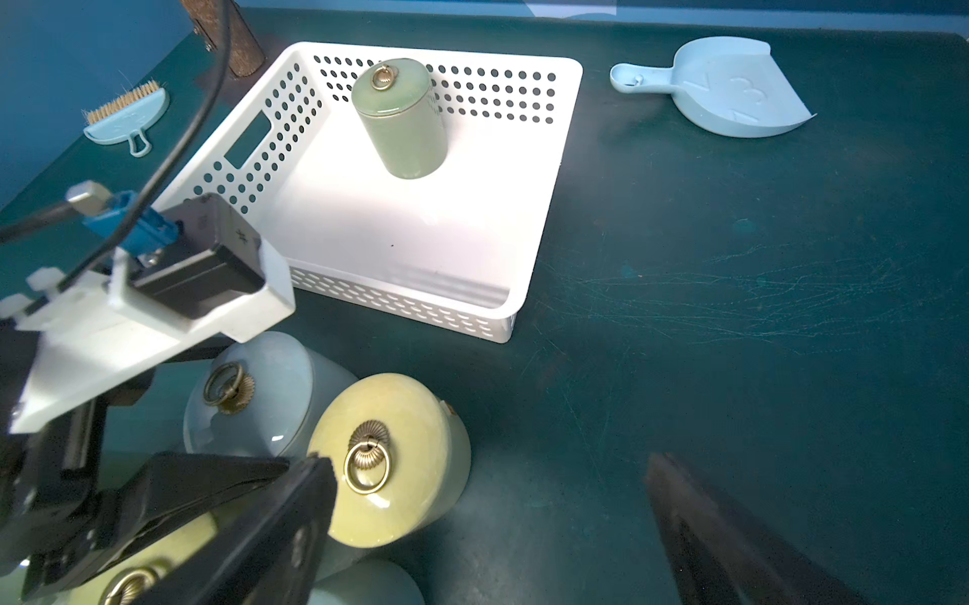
Find the true width of the green canister located at [395, 106]. In centimeters, please. Answer in a sentence. The span of the green canister located at [395, 106] from edge to edge is 7.5 centimetres.
how far the green canister located at [395, 106] from the white basket located at [425, 248]
In centimeters, please. Answer in a sentence. From the green canister located at [395, 106] to the white basket located at [425, 248] it is 12.8 centimetres.
Estimate how far from the lens the white basket located at [425, 248] is. In centimeters, please. Answer in a sentence. The range from the camera to the white basket located at [425, 248] is 35.3 centimetres.
